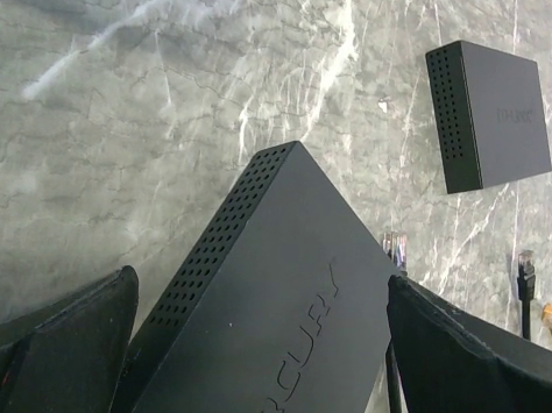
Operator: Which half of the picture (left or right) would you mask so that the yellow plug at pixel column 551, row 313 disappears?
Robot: Right.
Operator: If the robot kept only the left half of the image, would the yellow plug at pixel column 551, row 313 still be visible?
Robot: No.
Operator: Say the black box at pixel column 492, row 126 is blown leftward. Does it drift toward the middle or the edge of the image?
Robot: The middle.
